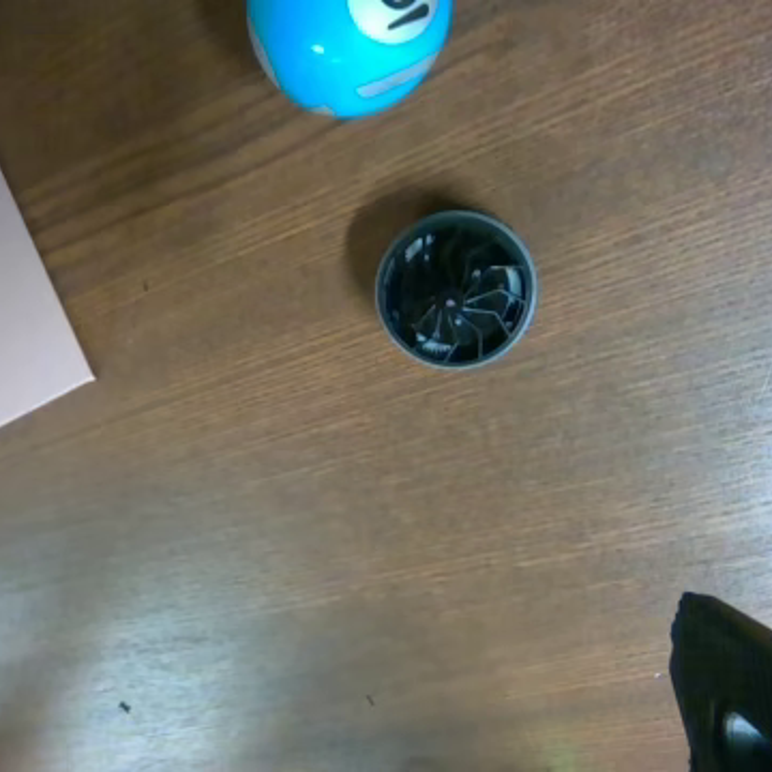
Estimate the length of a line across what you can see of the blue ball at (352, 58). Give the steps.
Physical size: about 5.1 cm
Edge pixels: (260, 58), (434, 58)
Apparent size = 434 - 260 = 174 px
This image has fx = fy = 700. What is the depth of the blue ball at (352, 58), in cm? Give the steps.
Depth = focal length * physical size / apparent size = 700 * 5.1 / 174 = 20.5 cm
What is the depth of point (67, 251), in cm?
29.6
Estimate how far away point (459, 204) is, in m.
0.247
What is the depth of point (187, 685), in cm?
35.0
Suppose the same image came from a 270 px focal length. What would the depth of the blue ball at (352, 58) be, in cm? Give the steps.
Depth = focal length * physical size / apparent size = 270 * 5.1 / 174 = 7.9 cm
